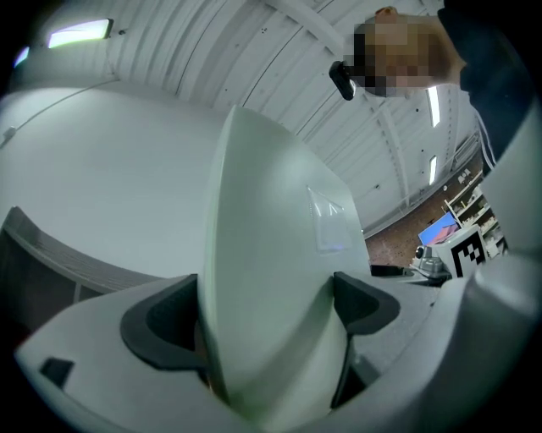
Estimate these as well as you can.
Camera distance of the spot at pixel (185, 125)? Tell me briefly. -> 65.0 cm from the camera.
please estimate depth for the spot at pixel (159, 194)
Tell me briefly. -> That's 36.8 cm.
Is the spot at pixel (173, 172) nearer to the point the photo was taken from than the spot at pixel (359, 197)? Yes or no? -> yes
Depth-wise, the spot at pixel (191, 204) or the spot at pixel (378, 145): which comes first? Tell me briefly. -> The spot at pixel (191, 204), it seems.
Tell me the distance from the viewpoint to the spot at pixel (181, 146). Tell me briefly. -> About 54.4 cm from the camera.
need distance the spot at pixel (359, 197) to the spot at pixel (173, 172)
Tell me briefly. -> Looks like 339.6 cm.
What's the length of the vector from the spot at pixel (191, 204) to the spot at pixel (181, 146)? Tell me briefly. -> About 37.1 cm.
